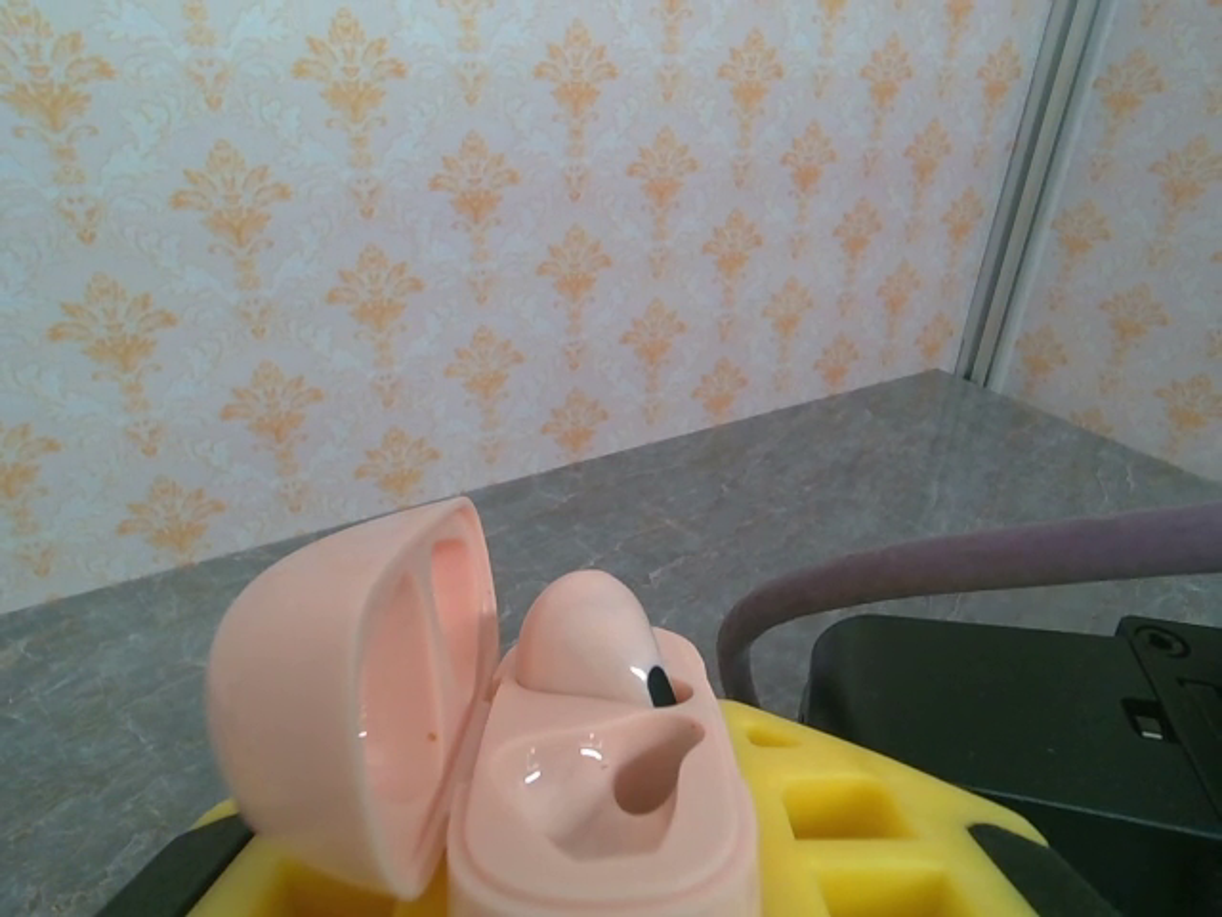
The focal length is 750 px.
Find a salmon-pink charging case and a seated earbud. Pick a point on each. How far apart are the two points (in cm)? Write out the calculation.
Salmon-pink charging case: pixel (548, 839), depth ~ 6.1 cm
Seated earbud: pixel (587, 644), depth ~ 8.0 cm
Difference in the image plane ~ 1.2 cm
Depth difference = 8.0 - 6.1 = 1.9 cm
Distance = sqrt(difference in the image plane**2 + depth difference**2) = sqrt(1.2**2 + 1.9**2) = 2.2 cm
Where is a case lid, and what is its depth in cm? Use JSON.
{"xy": [354, 658], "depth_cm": 5.8}
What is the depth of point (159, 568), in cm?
47.4
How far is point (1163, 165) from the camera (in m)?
0.638
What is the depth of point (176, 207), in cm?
39.9
